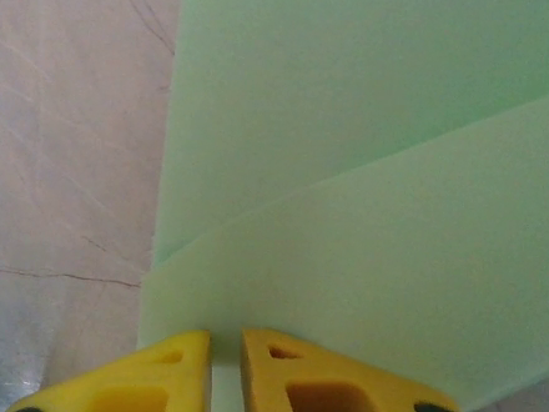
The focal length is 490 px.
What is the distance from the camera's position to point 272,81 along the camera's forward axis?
2.67 inches

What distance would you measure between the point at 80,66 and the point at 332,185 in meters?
0.049

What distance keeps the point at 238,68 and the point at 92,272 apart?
0.062m

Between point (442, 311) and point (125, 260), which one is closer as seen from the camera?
point (442, 311)

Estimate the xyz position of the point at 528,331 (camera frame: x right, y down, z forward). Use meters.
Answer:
(0.032, 0.016, 0.067)

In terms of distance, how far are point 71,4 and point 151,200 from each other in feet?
0.121

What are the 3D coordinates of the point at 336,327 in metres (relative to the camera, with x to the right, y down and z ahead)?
(0.009, 0.019, 0.079)

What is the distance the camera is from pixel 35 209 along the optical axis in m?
0.105

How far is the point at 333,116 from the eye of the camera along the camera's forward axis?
2.60 inches

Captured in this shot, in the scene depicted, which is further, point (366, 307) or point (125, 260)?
point (125, 260)

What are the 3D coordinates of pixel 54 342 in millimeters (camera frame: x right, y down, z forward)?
(-58, 36, 127)

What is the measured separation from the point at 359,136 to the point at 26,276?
0.095 metres

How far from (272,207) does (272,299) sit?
0.017 m

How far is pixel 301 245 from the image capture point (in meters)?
0.076

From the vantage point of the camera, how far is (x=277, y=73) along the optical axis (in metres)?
0.067

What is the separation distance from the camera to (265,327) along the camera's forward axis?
0.284 feet

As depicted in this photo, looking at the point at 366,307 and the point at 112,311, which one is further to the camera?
the point at 112,311

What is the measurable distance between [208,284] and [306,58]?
45 mm

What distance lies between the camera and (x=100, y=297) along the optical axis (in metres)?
0.109

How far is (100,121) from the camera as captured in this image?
0.086 metres

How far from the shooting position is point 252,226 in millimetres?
79
